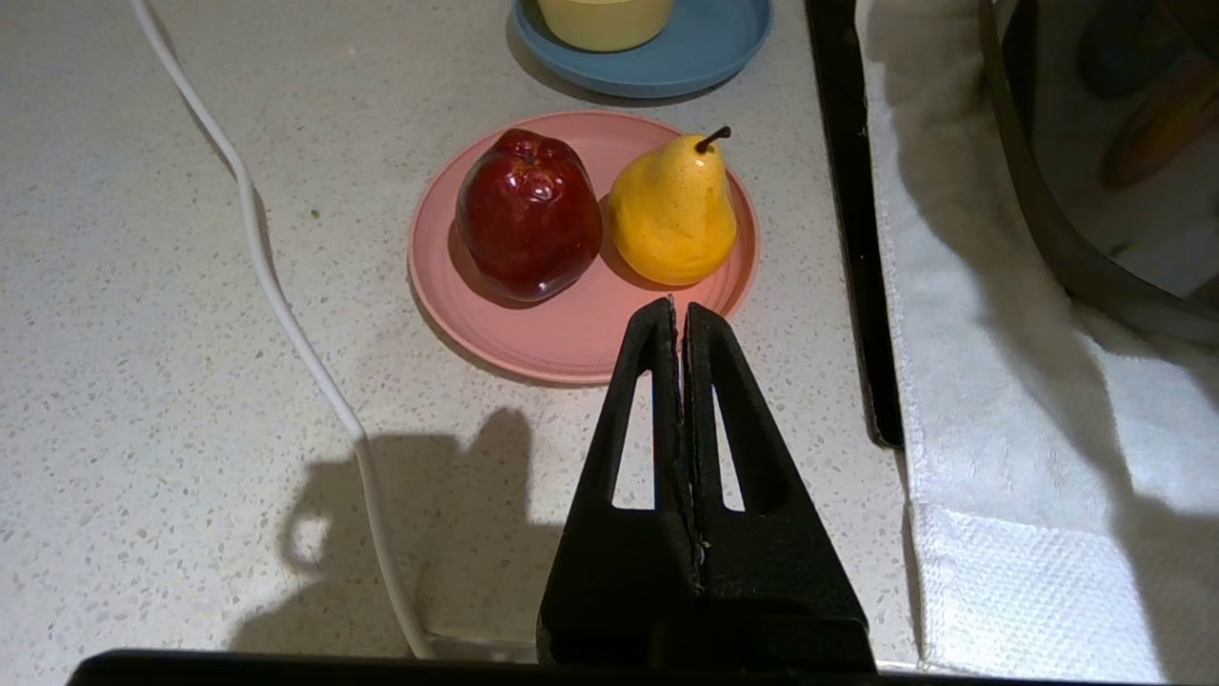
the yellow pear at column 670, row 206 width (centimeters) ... 6.3
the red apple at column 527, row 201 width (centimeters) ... 7.5
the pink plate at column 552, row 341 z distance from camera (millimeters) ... 344
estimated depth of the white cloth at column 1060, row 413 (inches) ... 12.5
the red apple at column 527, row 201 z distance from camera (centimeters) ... 29.1
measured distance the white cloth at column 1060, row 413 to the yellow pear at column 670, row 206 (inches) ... 9.0
